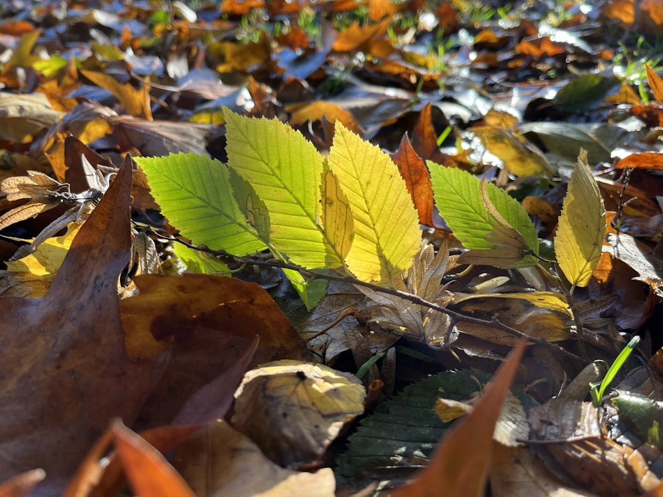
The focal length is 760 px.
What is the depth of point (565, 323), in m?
0.318
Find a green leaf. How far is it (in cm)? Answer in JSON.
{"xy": [284, 185], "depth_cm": 29.0}
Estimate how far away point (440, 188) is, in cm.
31.3
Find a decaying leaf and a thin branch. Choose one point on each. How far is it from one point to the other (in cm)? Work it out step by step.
Decaying leaf: at (580, 226), depth ~ 29.1 cm
Thin branch: at (384, 289), depth ~ 30.4 cm
Offset across the image ~ 7.8 cm
Depth offset = 30.4 - 29.1 = 1.3 cm
Total distance = sqrt(offset across the image**2 + depth offset**2) = sqrt(7.8**2 + 1.3**2) = 7.9 cm
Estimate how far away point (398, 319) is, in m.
0.311
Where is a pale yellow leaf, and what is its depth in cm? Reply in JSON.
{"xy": [375, 208], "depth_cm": 28.7}
